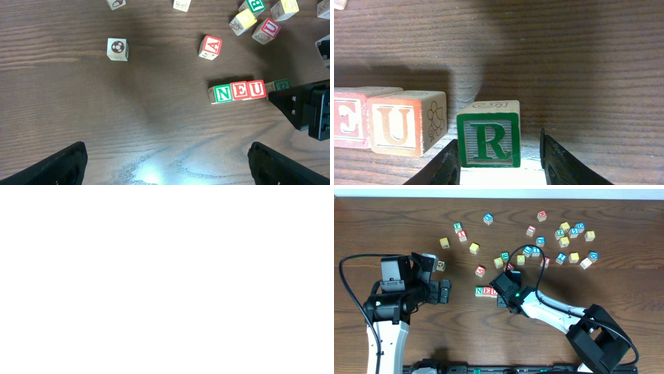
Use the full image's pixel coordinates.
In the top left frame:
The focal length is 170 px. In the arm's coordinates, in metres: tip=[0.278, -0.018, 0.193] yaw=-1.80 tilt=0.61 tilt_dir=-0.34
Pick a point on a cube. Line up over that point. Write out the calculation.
Cube: pixel (210, 47)
Spot straight below the gripper: (155, 129)
Error right in the picture ~ 0.091 m
Error up in the picture ~ 0.140 m
Picture right, in the arm's axes = (cos(yaw), sin(yaw)) = (cos(-1.80), sin(-1.80)) = (-0.227, -0.974)
Picture up, in the arm's axes = (-sin(yaw), cos(yaw)) = (0.974, -0.227)
Move = error right * picture right + error up * picture up = 0.091 * (-0.227, -0.974) + 0.140 * (0.974, -0.227) = (0.116, -0.120) m
New position = tip + move = (0.278, -0.018) + (0.116, -0.120) = (0.394, -0.138) m
Distance to move = sqrt(0.116**2 + (-0.120)**2) = 0.167 m
Lined up before the move (within 0.02 m)? 0.167 >= 0.02, so no
